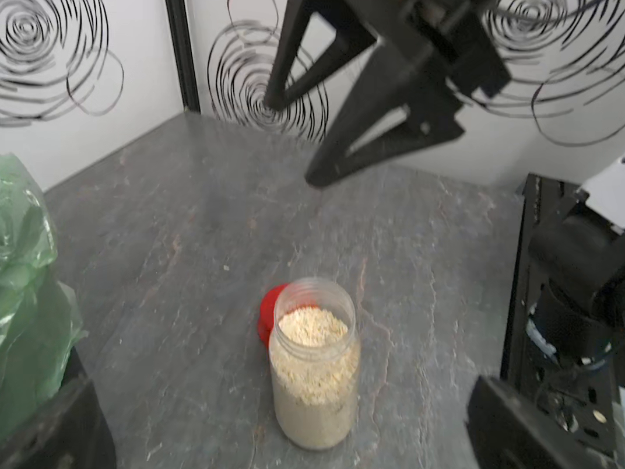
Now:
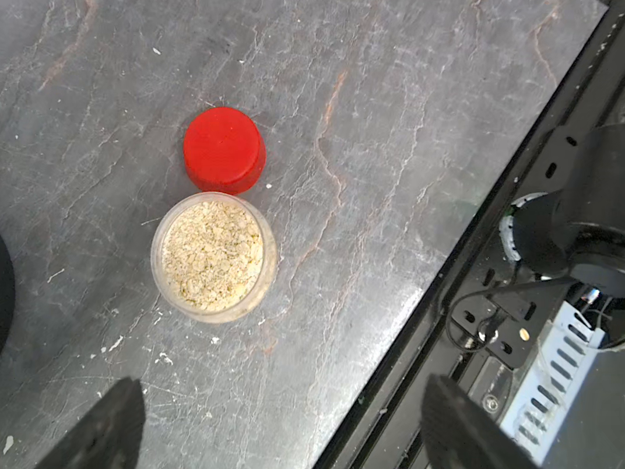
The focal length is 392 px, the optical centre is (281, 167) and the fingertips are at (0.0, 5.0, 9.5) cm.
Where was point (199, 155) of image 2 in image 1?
[274, 317]
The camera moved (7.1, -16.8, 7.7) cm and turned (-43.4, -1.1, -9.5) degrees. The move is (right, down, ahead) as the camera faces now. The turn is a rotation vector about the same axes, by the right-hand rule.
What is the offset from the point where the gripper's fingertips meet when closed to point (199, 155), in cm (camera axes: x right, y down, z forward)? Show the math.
Match in image 1: (274, 317)
Lens distortion: small, but non-square pixels can throw off triangulation
Depth by eye ≈ 32.4 cm
Right of the camera = (x - centre x) * depth / focal length = (199 - 281) * 32.4 / 392 = -6.8 cm
Down from the camera = (y - centre y) * depth / focal length = (155 - 167) * 32.4 / 392 = -1.0 cm
Offset = (right, down, depth) - fingertips = (-6.8, -1.0, 32.4) - (0.0, 5.0, 9.5) = (-6.8, -6.0, 22.9) cm
Between the fingers? no
